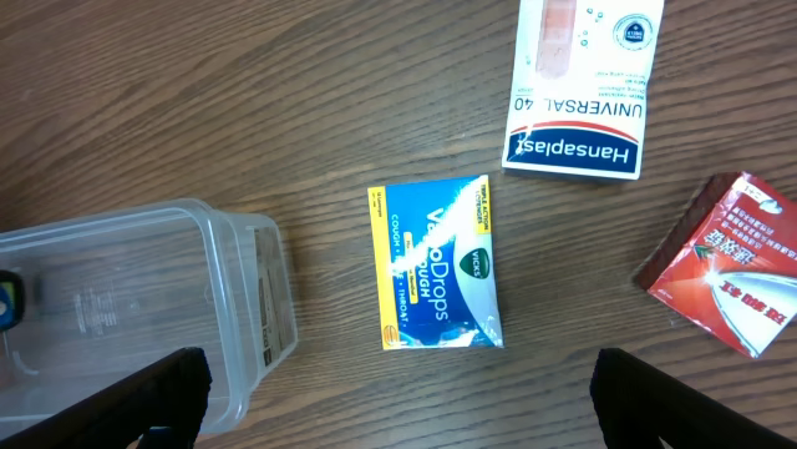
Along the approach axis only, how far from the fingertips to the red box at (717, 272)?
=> Roughly 12.9 centimetres.
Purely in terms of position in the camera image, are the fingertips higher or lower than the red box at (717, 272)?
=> In the camera image, the fingertips appear lower than the red box at (717, 272).
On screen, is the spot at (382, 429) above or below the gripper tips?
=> The spot at (382, 429) appears below the gripper tips in the camera image.
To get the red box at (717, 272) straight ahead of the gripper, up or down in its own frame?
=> Move down.
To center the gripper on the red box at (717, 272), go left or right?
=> Right for the red box at (717, 272).
